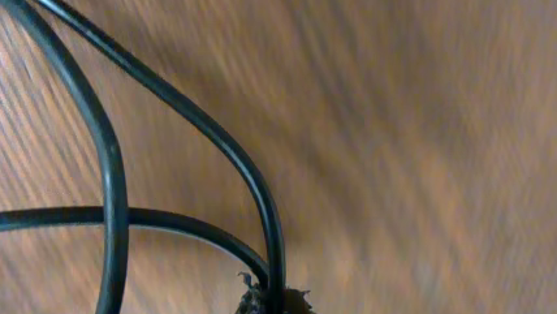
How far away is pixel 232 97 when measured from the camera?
0.110 metres

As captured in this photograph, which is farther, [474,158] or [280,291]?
[474,158]

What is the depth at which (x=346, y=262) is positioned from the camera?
11.6 cm

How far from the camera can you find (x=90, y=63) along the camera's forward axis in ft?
0.341

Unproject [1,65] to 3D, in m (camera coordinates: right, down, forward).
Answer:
(-0.066, -0.022, 0.101)

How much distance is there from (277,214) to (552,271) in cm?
8.8

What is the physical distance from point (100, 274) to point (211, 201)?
0.033m

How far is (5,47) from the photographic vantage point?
101mm

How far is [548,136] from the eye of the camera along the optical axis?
0.126 metres

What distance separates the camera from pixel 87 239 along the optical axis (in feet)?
0.343

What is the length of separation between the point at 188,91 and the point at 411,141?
0.062m

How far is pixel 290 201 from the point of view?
0.113m

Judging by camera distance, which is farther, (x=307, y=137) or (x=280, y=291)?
(x=307, y=137)

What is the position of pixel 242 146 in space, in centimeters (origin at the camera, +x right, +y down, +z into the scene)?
(-0.9, -0.3, 11.1)

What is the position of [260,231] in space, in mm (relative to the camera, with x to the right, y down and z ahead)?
(-5, 20, 112)

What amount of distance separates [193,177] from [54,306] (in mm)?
46

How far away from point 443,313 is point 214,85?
0.091 metres

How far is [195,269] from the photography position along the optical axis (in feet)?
0.358

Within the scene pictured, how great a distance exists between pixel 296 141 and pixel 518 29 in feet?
0.245

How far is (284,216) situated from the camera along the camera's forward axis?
11.3 cm

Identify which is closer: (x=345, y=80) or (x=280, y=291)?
(x=280, y=291)
